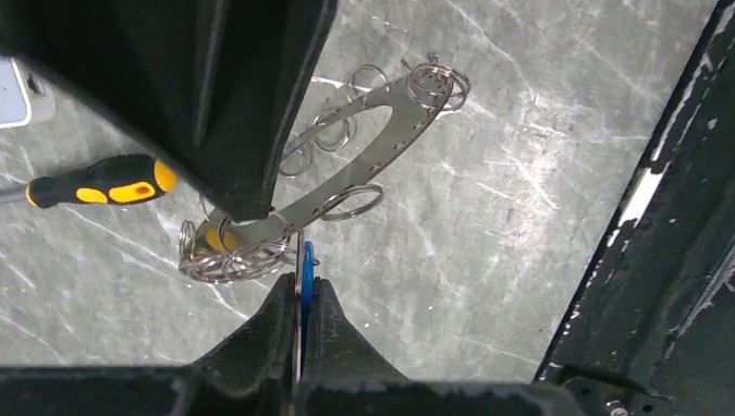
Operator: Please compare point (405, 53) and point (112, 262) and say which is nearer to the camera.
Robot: point (405, 53)
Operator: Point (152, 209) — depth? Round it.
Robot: 30 centimeters
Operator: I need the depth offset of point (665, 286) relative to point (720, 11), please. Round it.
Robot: 5 centimeters
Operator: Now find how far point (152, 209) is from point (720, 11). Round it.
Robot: 33 centimeters
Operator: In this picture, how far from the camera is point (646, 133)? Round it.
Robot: 26 centimeters
